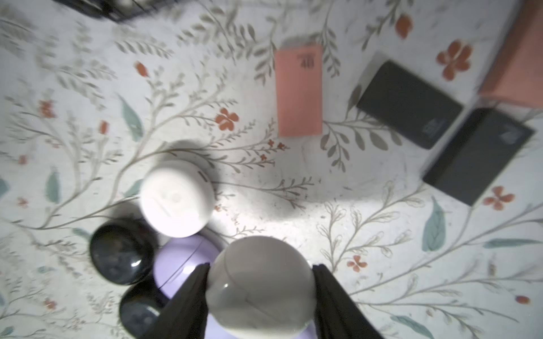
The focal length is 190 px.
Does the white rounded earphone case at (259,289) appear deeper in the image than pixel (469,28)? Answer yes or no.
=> no
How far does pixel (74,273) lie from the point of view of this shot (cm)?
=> It's 17.4 centimeters away.
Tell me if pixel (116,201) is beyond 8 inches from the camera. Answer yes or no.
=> no
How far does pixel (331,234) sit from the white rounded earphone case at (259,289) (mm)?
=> About 74 millimeters apart.
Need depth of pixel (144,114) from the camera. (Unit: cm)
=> I'd estimate 13.1 centimeters.
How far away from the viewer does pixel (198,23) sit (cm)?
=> Roughly 11.3 centimeters.
